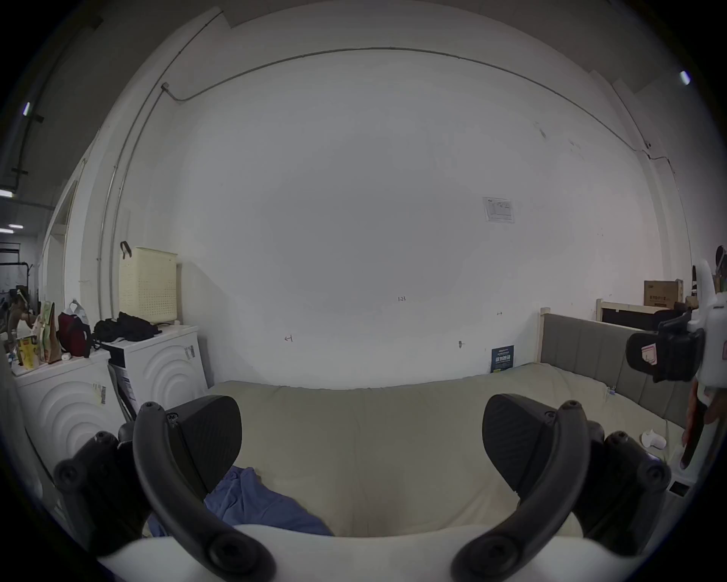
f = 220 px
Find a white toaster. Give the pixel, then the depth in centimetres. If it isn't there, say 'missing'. missing
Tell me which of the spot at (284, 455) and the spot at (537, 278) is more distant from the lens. spot at (537, 278)
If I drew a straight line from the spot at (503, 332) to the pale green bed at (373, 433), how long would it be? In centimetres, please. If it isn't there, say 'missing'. 97.4
